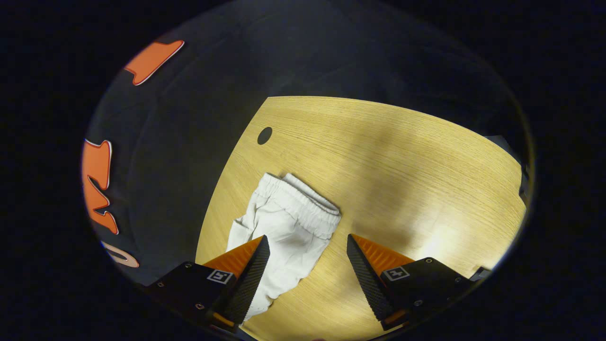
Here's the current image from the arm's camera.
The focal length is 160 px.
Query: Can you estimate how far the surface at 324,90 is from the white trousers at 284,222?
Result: 55 centimeters
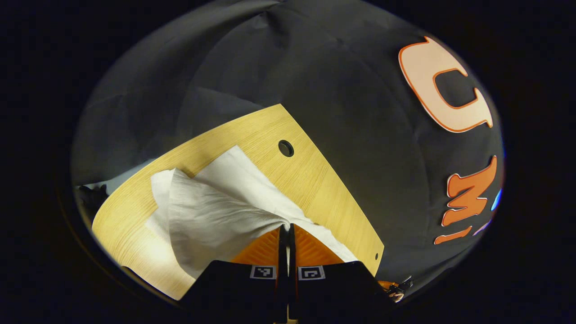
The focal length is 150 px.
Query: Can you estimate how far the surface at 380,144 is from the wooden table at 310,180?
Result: 25 centimeters
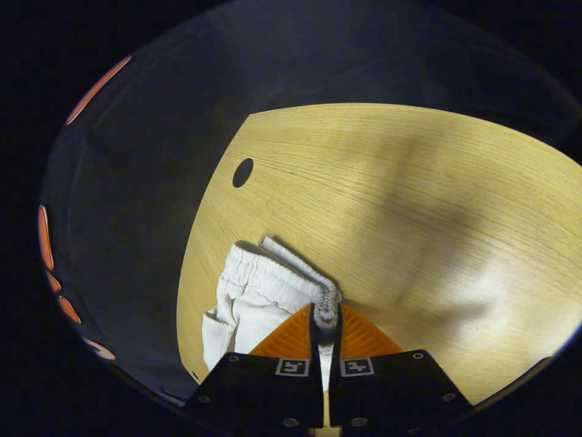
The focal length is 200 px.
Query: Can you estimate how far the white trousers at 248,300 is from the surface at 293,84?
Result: 52 centimeters
